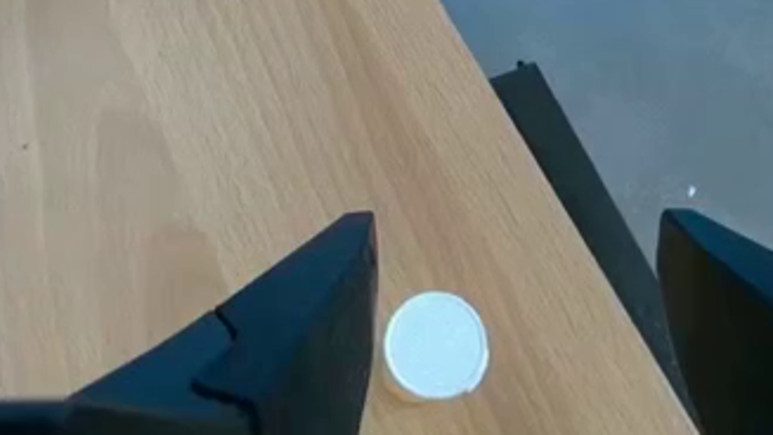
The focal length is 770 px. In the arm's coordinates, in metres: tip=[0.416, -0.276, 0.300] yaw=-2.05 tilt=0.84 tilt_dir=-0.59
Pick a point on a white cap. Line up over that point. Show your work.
White cap: at (433, 334)
Going straight down, the gripper lands at: (454, 353)
Gap right in the picture ≈ -0.005 m
Gap up in the picture ≈ 0.005 m
Picture right, in the arm's axes = (cos(yaw), sin(yaw)) = (cos(-2.05), sin(-2.05)) = (-0.461, -0.887)
Picture up, in the arm's axes = (-sin(yaw), cos(yaw)) = (0.887, -0.461)
Move = gap right × picture right + gap up × picture up = -0.005 × (-0.461, -0.887) + 0.005 × (0.887, -0.461) = (0.007, 0.002) m
Target = tip + move = (0.416, -0.276) + (0.007, 0.002) = (0.423, -0.274) m
Distance to move = √(0.007² + 0.002²) = 0.007 m
Already lined up (within 0.02 m)? 0.007 < 0.02, so yes
